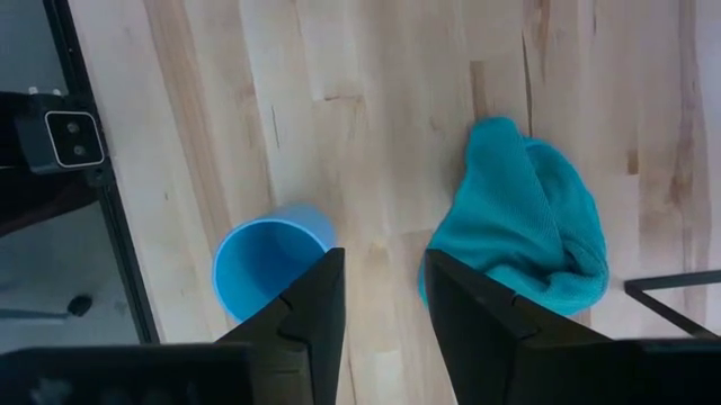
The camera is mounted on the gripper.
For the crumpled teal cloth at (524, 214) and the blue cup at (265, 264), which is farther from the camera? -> blue cup
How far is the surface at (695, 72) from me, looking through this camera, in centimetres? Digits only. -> 28.7
